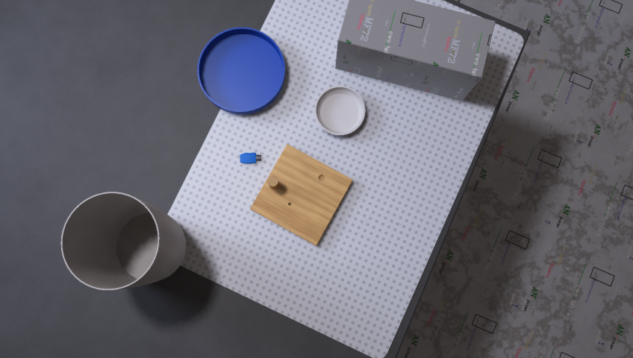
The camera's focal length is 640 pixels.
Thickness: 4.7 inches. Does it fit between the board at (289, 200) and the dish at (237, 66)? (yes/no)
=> No
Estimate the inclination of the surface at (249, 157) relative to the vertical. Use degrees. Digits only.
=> 90
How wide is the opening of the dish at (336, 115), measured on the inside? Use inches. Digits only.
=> 2.6
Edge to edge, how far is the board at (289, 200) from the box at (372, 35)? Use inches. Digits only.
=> 5.1
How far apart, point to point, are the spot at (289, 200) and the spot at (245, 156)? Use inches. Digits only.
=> 3.4
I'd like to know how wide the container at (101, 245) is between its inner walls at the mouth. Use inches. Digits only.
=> 4.1
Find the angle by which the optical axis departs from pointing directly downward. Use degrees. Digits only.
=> 8
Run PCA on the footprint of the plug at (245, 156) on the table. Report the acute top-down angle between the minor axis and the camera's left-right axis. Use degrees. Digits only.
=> 87
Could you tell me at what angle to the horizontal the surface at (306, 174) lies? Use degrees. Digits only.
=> 0
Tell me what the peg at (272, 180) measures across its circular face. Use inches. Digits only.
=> 0.6
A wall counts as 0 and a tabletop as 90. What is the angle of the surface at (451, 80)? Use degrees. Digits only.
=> 0
